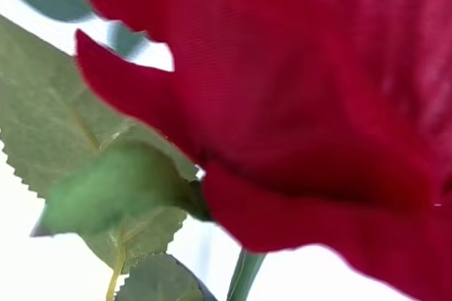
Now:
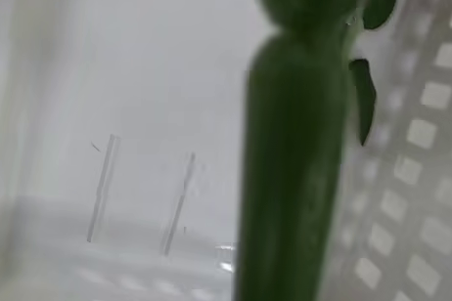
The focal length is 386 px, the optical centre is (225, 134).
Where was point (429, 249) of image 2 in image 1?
out of view
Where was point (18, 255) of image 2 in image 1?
out of view
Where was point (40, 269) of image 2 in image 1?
out of view
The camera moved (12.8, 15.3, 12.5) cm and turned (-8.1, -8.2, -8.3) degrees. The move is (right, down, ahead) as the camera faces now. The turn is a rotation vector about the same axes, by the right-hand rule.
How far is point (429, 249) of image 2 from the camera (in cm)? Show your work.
Same point in image 1: out of view, so can't triangulate
Depth by eye ≈ 21.9 cm
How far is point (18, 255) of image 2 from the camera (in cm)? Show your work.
Same point in image 1: out of view, so can't triangulate
Depth by eye ≈ 24.2 cm
